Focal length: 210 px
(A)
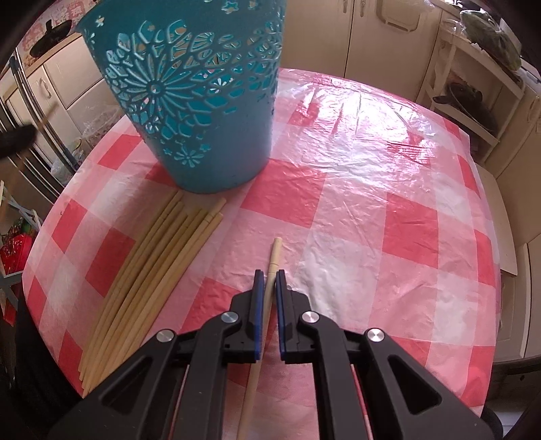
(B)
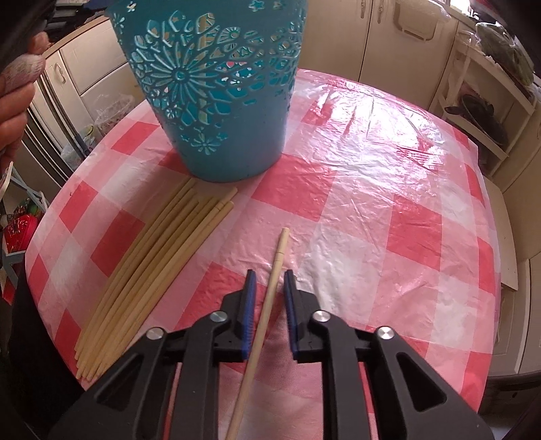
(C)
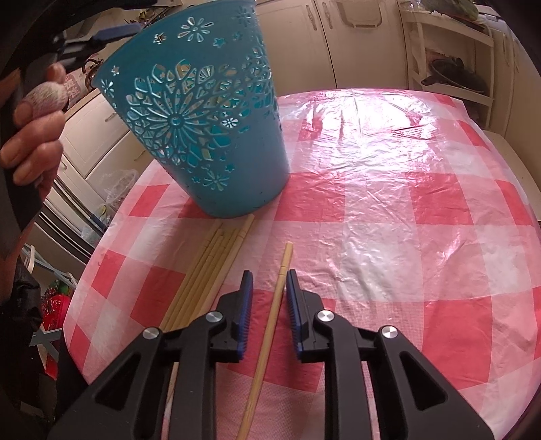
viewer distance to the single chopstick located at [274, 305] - 4.8 inches
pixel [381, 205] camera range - 5.6 inches
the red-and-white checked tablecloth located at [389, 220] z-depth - 5.2 inches
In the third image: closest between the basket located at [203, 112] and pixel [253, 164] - The basket located at [203, 112]
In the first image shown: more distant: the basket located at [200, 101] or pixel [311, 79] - Pixel [311, 79]
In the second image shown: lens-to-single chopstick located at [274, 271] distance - 5.2 inches
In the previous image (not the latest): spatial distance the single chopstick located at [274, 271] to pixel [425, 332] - 4.7 inches
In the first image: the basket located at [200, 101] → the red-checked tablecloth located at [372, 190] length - 5.7 inches
